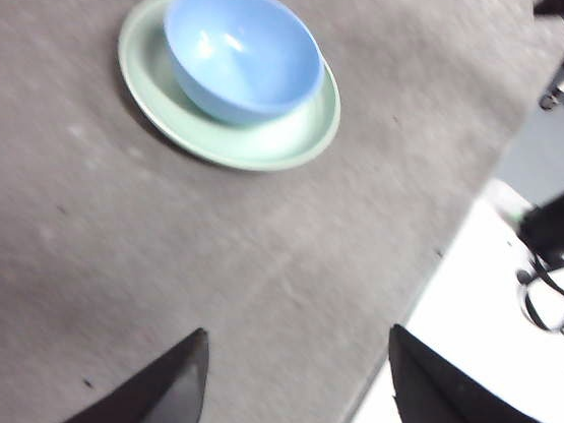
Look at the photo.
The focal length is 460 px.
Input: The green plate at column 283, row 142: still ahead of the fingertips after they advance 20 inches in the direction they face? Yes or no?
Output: no
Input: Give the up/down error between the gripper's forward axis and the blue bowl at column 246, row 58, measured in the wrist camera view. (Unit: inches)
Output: 2.7 inches up.
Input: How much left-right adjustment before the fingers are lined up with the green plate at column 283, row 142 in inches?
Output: Just about 0.7 inches left.
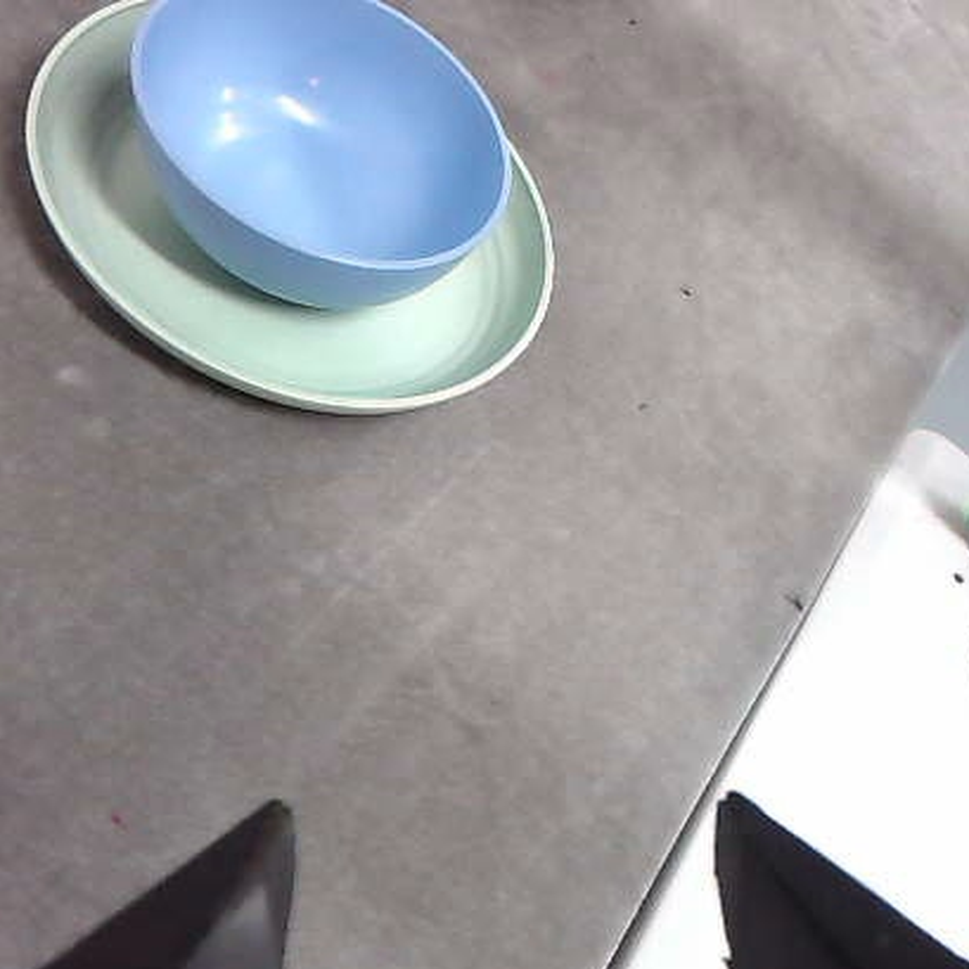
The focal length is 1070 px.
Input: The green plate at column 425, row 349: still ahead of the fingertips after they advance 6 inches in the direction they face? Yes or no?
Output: yes
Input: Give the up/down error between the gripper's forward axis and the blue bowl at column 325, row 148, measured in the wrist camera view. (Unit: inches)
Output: 3.1 inches up.
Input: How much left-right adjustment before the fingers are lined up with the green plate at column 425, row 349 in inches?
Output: Just about 1.3 inches left.
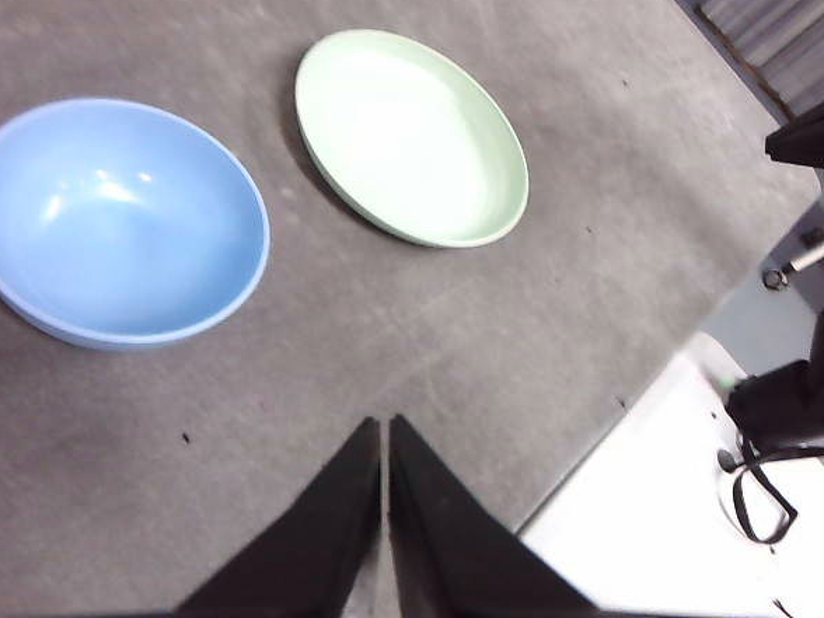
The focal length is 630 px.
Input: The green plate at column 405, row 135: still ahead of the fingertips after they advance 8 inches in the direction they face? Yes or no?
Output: yes
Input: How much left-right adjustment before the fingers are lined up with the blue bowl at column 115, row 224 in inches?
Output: Just about 5.8 inches left.
